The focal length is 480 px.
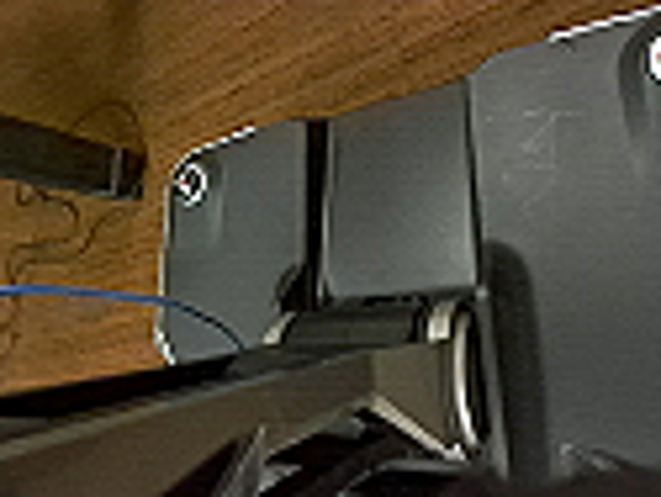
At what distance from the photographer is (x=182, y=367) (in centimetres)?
25.0

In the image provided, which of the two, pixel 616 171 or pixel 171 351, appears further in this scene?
pixel 171 351

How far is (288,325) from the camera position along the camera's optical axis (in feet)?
1.390

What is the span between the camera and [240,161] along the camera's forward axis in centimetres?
60.9

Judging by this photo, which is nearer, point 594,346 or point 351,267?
point 594,346

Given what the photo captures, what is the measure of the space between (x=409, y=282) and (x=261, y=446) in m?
0.338

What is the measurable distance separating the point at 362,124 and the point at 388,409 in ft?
1.260

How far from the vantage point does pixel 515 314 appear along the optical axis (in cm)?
39.5

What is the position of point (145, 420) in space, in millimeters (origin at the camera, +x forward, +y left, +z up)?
(139, 53, -50)

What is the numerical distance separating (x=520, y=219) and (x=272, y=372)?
0.950 feet

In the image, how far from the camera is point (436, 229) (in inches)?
19.29

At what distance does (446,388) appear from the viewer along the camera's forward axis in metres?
0.335

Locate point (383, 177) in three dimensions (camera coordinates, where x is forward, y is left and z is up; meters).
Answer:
(0.543, -0.061, 0.082)

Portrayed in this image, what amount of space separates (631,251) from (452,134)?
0.704 ft

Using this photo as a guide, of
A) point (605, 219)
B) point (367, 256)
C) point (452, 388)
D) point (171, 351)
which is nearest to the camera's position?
point (452, 388)

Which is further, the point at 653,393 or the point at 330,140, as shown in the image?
the point at 330,140

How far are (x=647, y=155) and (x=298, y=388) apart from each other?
1.137ft

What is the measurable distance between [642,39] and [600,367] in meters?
0.274

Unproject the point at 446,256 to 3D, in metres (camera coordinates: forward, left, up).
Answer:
(0.474, -0.116, -0.008)

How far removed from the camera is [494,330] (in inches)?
14.57

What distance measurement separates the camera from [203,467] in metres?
0.162

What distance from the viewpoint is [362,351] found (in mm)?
285

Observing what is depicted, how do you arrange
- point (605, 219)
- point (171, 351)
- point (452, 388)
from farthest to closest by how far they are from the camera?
point (171, 351), point (605, 219), point (452, 388)
